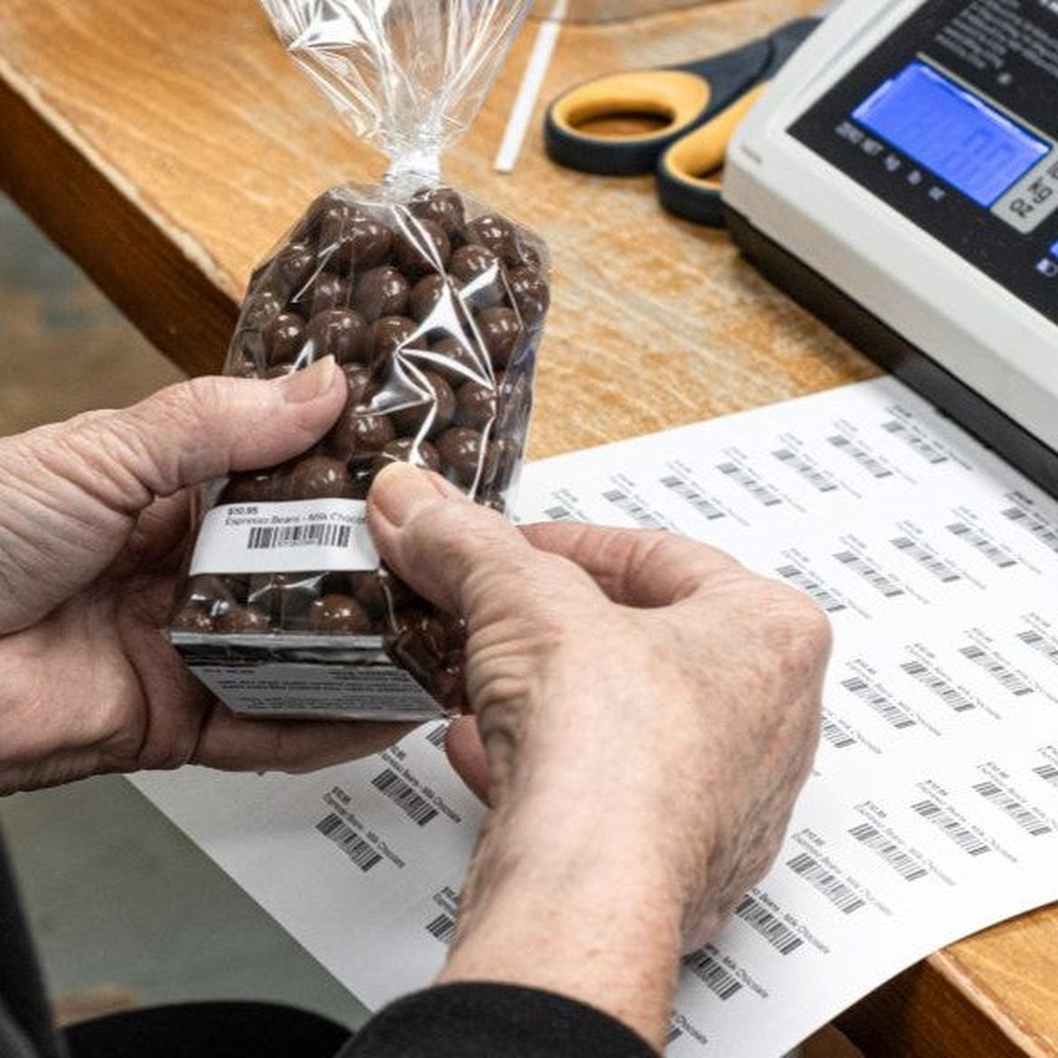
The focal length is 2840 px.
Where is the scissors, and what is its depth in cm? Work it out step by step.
Location: (683, 113)
Edges: (560, 163), (821, 19)
Span in pixels = sqrt((821 - 560)^2 + (163 - 19)^2) = 298 px
Physical span ≈ 10.3 cm
Depth = focal length * physical span / span in pixels = 2840 * 10.3 / 298 = 98.2 cm
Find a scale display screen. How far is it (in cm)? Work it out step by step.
Location: (950, 133)
Edges: (874, 93), (1028, 171)
Span in pixels = sqrt((1028 - 874)^2 + (171 - 93)^2) = 173 px
Physical span ≈ 5.3 cm
Depth = focal length * physical span / span in pixels = 2840 * 5.3 / 173 = 87.0 cm
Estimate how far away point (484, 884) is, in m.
0.635
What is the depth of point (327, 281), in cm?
71.7
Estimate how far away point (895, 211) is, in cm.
87.7
